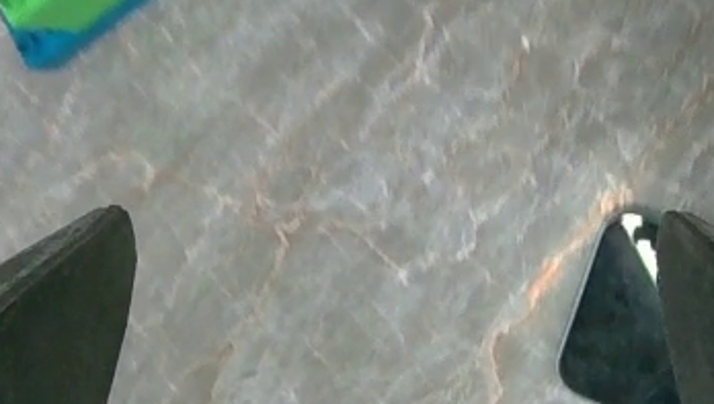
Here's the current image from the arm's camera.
How far does the surface at (144,46) lie from the point of view of this shot? Report lengths in centimeters. A rough figure will do. Leave out the unit.
38
Tell me the depth offset from the surface at (66,318) to the surface at (464,226). Report lengths in centimeters. A rough figure will do. Leave out the unit.
21
Can you tell how far the surface at (575,158) is from the camera? Report lengths in centimeters. A rough figure will do. Leave out the unit.
31
Not the pixel distance, the real one: how far is the surface at (524,234) from the surface at (518,144)? Report lengths in centimeters. A rough figure will do. Leave out the unit.
3
